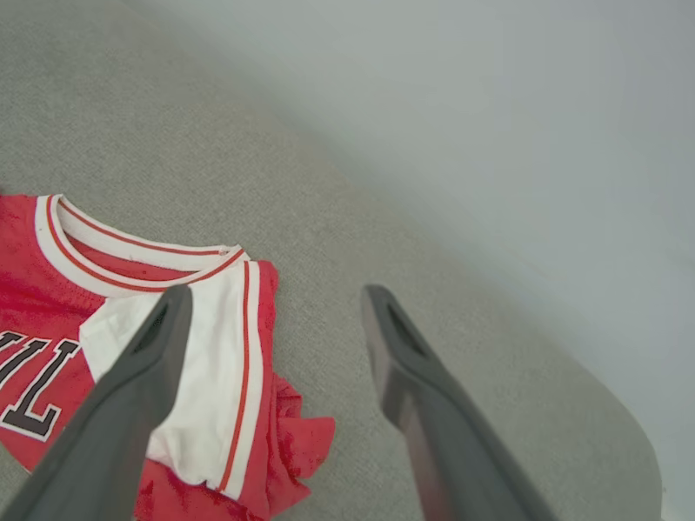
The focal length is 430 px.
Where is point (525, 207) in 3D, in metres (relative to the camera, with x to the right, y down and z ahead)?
(0.196, -0.059, 0.520)

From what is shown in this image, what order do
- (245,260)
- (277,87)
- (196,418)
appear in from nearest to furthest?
(196,418), (245,260), (277,87)

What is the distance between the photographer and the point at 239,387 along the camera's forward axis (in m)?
0.26

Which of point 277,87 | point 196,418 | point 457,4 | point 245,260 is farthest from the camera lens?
point 277,87

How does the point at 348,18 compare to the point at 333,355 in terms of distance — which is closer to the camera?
the point at 333,355

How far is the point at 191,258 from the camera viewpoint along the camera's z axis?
0.32 metres

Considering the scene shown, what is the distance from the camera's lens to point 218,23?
546mm

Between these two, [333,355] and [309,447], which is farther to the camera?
[333,355]

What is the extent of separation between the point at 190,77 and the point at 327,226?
0.21 meters

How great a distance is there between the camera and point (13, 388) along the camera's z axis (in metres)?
0.21

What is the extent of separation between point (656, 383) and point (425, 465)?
2.120 feet

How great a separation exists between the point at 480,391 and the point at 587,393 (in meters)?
0.12

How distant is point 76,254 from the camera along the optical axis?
0.27m

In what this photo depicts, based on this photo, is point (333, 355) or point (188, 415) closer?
point (188, 415)

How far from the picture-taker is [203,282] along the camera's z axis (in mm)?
301

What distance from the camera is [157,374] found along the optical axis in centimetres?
7.6

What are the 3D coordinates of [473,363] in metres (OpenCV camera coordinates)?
(0.105, 0.088, 0.384)

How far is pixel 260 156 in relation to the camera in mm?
406

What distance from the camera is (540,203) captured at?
509 mm

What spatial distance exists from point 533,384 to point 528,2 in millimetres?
328

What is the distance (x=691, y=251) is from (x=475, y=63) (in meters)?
0.28

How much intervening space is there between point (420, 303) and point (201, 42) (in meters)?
0.47

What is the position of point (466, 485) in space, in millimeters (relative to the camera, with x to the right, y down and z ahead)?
(18, 34, 66)
